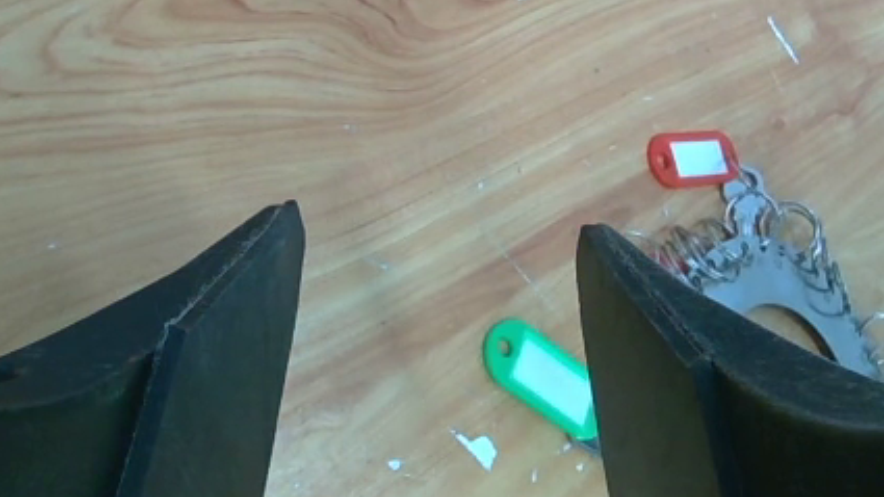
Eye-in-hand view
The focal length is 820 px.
Suppose a straight sweep across the picture passes the red tag @ 683,157 and then the green tag @ 521,358. Does it end on the left or right side?
=> left
If the gripper were lined up over the red tag @ 683,157 but meant to reach the green tag @ 521,358, which way should it shift in the image, right or left?
=> left
